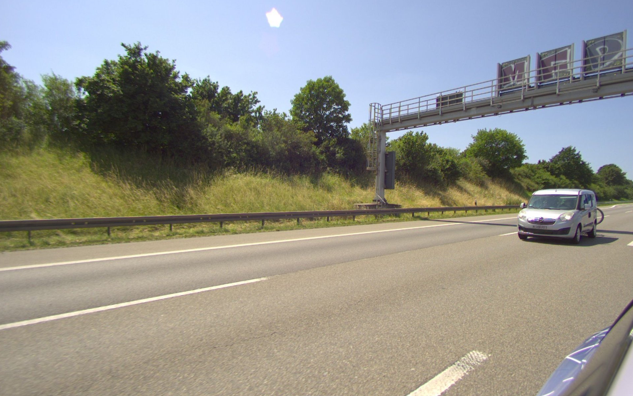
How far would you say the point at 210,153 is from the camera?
21.1 m

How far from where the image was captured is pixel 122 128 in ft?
61.3

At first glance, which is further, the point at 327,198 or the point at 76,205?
the point at 327,198

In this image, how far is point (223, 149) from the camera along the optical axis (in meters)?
22.6

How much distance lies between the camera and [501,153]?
5167 cm

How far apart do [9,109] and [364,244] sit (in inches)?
742

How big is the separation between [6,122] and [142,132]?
19.5ft

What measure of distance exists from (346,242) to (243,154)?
1423 cm

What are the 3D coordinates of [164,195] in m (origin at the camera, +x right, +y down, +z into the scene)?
(-7.80, -0.11, 16.72)

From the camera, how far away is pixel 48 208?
12.9m

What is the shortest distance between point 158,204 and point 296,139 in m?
12.9

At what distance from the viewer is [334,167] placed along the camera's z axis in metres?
28.2

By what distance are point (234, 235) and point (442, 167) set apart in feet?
101

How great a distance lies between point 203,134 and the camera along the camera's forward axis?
20945mm

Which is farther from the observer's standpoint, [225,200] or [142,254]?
[225,200]

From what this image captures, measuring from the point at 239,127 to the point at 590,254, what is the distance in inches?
827

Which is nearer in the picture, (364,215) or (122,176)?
(122,176)

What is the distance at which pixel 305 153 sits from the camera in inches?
1011

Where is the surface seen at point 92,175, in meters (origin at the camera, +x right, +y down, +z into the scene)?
(-11.05, -1.08, 16.08)

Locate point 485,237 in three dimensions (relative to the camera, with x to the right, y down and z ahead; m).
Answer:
(6.26, 1.40, 12.26)

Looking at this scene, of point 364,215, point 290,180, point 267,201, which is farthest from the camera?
point 290,180

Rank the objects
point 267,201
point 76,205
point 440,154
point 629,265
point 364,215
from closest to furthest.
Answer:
point 629,265 < point 76,205 < point 267,201 < point 364,215 < point 440,154

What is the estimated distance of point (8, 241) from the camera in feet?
30.2
